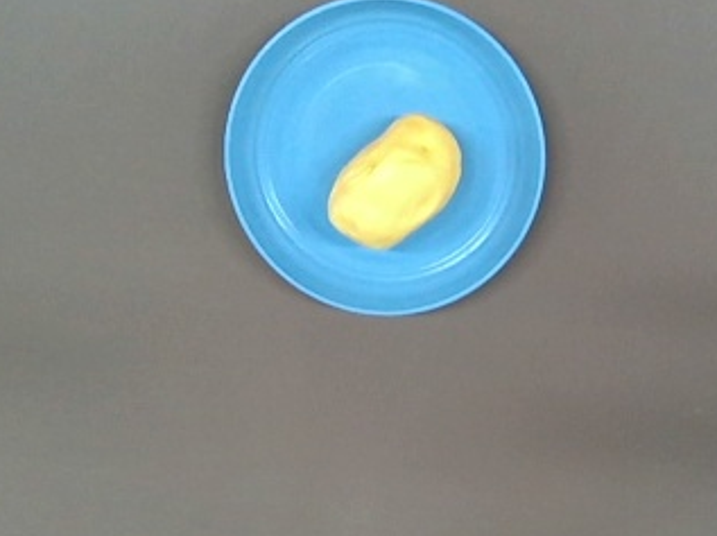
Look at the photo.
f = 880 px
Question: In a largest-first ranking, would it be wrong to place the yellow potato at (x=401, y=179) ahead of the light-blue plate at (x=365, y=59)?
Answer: yes

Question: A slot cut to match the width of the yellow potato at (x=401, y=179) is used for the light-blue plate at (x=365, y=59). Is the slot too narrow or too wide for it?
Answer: too narrow

